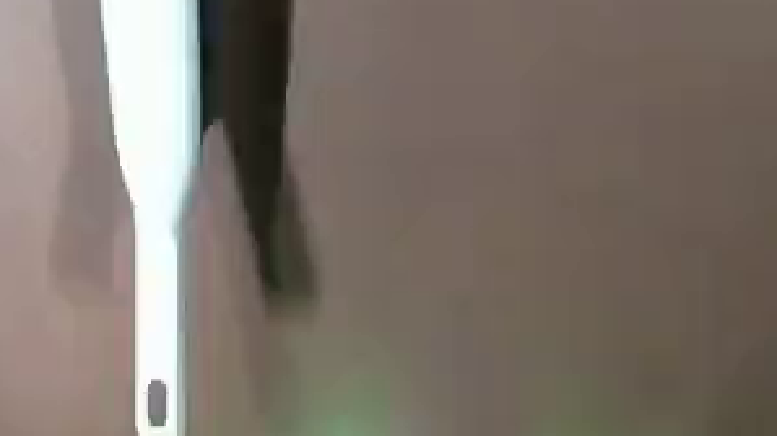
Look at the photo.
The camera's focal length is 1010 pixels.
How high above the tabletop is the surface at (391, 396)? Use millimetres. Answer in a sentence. It's 0mm up.
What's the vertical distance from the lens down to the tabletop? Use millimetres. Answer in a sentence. The camera is at 422mm.
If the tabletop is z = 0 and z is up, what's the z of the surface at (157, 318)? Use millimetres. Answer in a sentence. Its height is 69mm.
